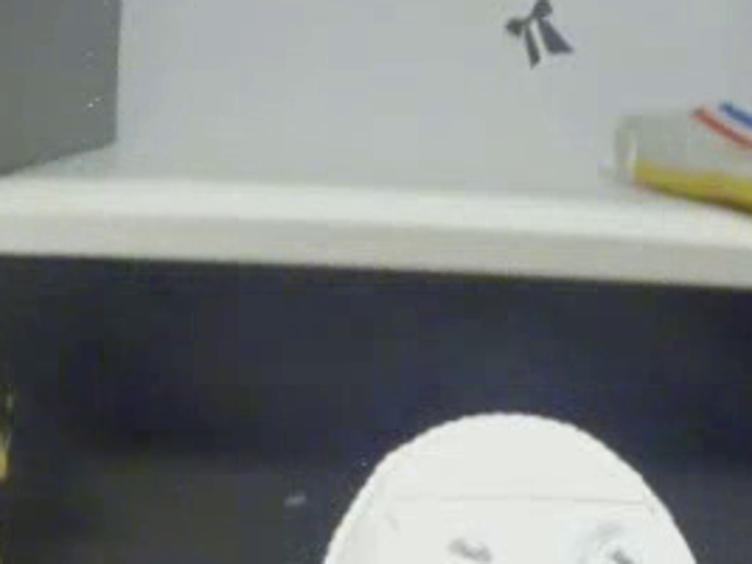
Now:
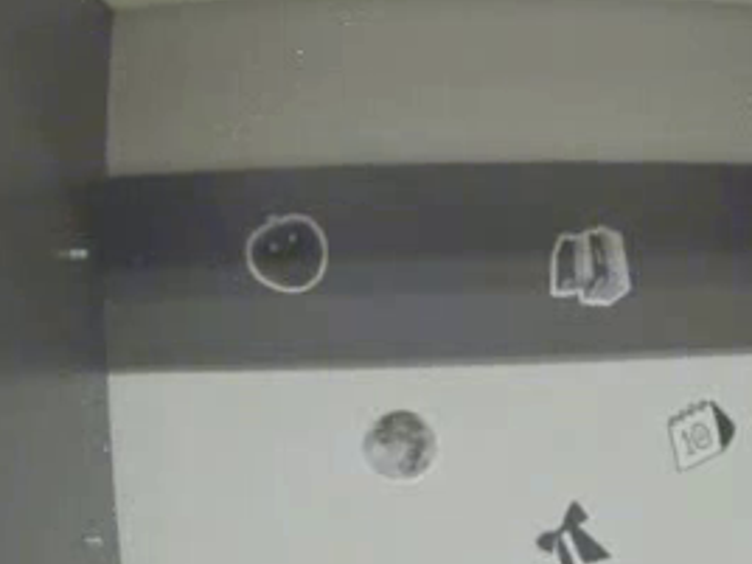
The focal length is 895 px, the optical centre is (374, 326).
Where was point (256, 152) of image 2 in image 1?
out of view
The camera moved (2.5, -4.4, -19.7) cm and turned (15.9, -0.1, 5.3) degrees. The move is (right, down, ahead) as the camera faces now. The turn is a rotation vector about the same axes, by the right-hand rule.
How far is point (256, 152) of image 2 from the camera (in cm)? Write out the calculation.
Match in image 1: out of view, so can't triangulate
Estimated depth ≈ 50.8 cm
